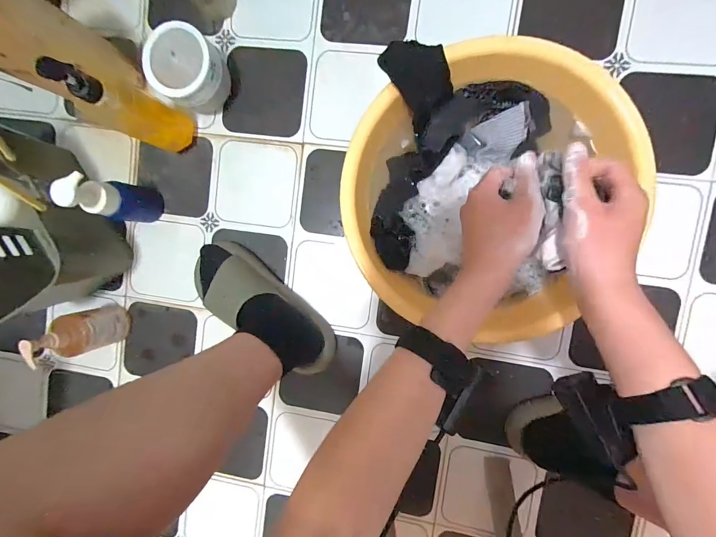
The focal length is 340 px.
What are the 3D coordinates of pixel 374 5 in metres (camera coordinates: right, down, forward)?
(0.025, -0.410, 0.534)

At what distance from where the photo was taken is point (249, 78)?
0.563 meters

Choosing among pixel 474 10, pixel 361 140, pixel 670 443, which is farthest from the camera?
pixel 474 10

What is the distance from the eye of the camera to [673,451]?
0.246 m

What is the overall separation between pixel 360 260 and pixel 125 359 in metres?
0.523

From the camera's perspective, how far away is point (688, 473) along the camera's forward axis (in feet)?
0.780

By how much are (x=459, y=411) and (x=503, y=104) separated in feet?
1.228

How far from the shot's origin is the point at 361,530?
0.236 m

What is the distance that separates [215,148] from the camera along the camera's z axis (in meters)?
0.580

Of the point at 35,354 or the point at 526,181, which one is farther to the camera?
the point at 35,354

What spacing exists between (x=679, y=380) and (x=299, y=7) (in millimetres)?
674

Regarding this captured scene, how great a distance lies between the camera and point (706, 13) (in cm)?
47.4

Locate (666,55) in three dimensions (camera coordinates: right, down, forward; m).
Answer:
(0.436, -0.301, 0.483)

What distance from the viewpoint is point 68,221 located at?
56.1 centimetres

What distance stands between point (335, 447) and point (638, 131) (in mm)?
454

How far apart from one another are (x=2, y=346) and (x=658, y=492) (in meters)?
0.870

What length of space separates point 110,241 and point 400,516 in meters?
0.748

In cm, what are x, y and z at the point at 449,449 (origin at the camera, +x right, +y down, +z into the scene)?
(14.9, 29.6, 56.1)

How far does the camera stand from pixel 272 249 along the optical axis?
2.371 ft

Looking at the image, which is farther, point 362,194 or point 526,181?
point 362,194

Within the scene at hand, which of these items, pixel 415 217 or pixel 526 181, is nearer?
pixel 526 181

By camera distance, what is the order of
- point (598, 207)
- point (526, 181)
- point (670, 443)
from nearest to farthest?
point (670, 443)
point (598, 207)
point (526, 181)

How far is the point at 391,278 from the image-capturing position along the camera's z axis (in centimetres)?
45.7
